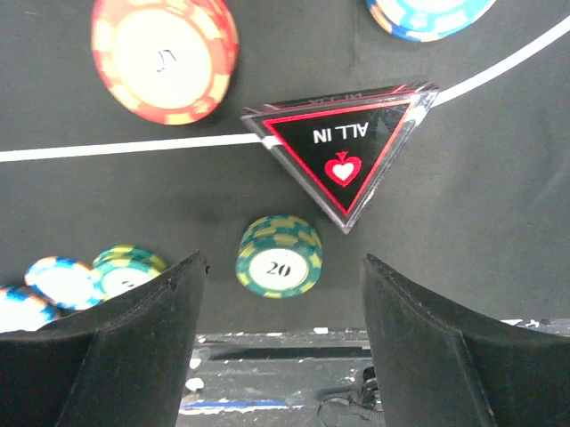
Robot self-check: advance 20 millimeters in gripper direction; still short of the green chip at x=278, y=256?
no
